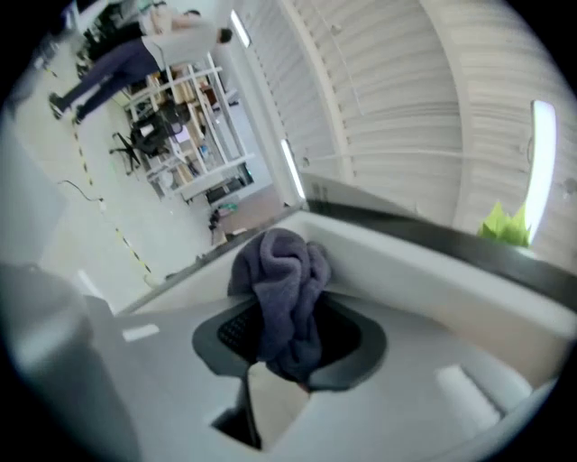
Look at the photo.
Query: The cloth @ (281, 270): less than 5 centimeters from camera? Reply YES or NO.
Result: NO
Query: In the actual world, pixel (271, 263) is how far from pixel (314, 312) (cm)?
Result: 4.6 centimeters
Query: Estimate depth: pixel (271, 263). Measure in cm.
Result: 8.8 centimeters
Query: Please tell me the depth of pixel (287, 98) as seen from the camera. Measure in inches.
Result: 78.7 inches
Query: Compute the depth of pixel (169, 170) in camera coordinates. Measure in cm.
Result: 180.5 centimeters
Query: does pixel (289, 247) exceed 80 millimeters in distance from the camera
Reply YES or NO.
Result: YES
